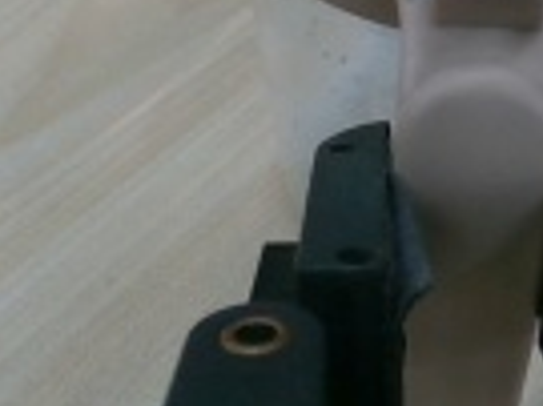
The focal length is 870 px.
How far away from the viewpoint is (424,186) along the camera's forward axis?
0.278 feet

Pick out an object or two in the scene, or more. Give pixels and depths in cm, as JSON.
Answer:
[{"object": "tan handle", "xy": [472, 235], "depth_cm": 8.6}]

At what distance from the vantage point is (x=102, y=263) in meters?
0.183

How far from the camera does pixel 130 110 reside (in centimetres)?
20.5

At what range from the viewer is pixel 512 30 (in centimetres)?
8.0

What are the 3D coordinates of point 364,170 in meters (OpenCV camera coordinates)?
(0.010, -0.003, 0.091)

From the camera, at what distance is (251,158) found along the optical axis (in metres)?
0.193

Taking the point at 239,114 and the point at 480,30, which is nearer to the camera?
the point at 480,30

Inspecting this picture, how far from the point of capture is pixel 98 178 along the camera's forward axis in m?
0.195

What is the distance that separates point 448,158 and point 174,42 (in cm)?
14.4

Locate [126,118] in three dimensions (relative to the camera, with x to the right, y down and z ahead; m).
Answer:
(-0.032, -0.020, 0.203)

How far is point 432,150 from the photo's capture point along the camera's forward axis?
83 mm

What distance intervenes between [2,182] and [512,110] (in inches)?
5.60

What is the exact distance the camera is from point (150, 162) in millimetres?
196

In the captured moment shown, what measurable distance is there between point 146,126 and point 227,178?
0.025 meters

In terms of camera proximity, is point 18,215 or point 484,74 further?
point 18,215

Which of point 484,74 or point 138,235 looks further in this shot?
point 138,235

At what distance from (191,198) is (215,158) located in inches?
0.44
